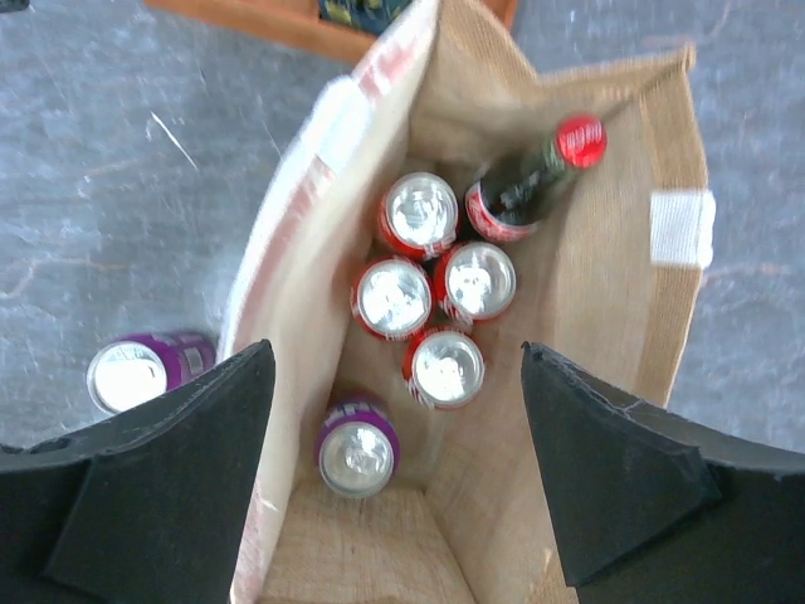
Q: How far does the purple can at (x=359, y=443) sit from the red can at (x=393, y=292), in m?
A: Around 0.112 m, point to point.
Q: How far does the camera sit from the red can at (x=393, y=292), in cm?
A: Somewhere near 36.0 cm.
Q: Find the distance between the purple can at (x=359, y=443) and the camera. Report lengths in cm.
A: Roughly 35.5 cm from the viewpoint.
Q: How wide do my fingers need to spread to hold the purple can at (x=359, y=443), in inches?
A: About 2.4 in across.
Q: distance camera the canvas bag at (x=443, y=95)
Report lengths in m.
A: Approximately 0.301 m.
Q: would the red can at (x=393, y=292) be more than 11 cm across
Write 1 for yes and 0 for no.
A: 0
